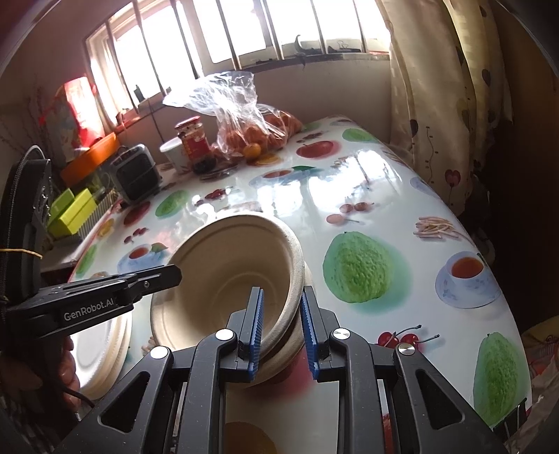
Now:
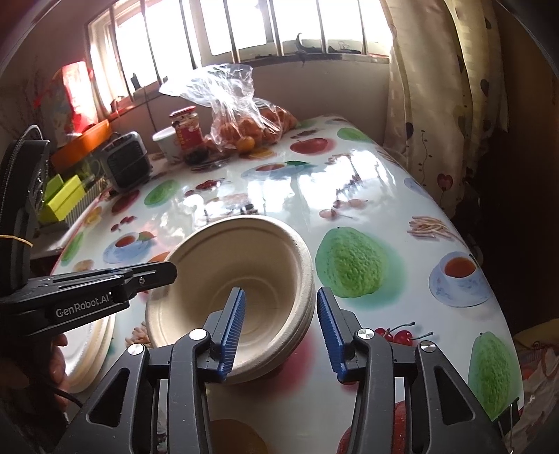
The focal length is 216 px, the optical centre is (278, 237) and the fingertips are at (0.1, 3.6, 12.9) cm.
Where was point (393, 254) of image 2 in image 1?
[399, 257]
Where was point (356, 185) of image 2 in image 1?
[362, 188]
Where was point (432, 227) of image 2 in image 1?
[439, 227]
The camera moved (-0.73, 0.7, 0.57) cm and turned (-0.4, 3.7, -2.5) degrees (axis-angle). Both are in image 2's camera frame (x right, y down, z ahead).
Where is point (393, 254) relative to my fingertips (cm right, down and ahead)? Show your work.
In image 1: (399, 257)
Lens distortion: too large to triangulate
Estimated depth ≈ 20.2 cm
Right of the camera ≈ 12.0 cm
Down from the camera ≈ 1.8 cm
From the fingertips = (right, down, depth) − fingertips = (12.0, 1.8, 20.2) − (0.1, 3.6, 12.9) = (11.9, -1.8, 7.3) cm
Would closing now pinch that exact spot? no
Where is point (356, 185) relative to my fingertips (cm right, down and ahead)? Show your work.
In image 1: (362, 188)
Lens distortion: small
Corrected for the turn = (362, 188) rotated by (0.4, -3.7, 2.5) degrees = (348, 191)
Parallax in x = 348 − 356 = -8 px, too small to triangulate
Estimated depth ≈ 29.8 cm
Right of the camera ≈ 11.4 cm
Down from the camera ≈ -7.7 cm
From the fingertips = (right, down, depth) − fingertips = (11.4, -7.7, 29.8) − (0.1, 3.6, 12.9) = (11.3, -11.3, 16.9) cm
Would closing now pinch that exact spot? no
